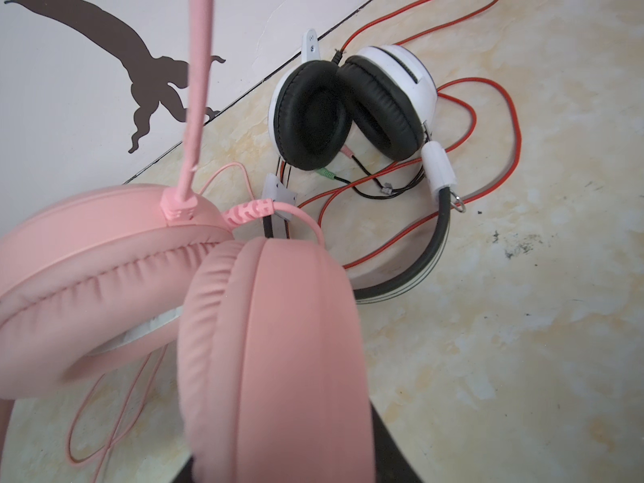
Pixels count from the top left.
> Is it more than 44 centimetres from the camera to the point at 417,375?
No.
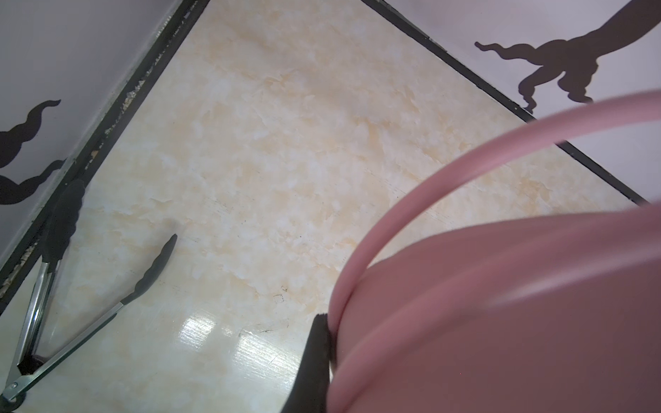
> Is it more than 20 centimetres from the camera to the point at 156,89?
Yes.
